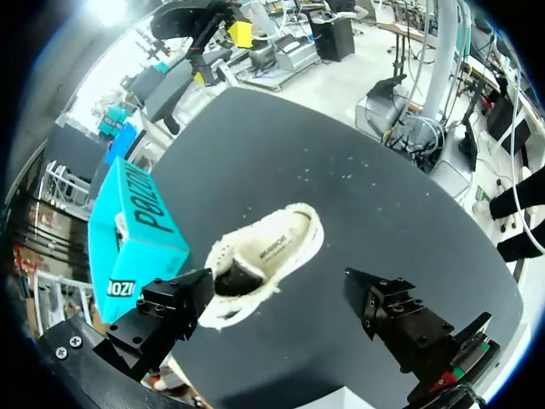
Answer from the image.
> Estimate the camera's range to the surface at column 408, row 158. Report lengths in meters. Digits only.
0.820
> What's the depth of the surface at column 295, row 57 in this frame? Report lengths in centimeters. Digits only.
133.6
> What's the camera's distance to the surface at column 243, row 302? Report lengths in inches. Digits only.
7.2
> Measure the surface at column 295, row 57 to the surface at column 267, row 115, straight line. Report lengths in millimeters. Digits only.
1623
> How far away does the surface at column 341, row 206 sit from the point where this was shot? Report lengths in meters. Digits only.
0.275
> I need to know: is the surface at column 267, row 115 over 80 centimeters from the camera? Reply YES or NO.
NO.
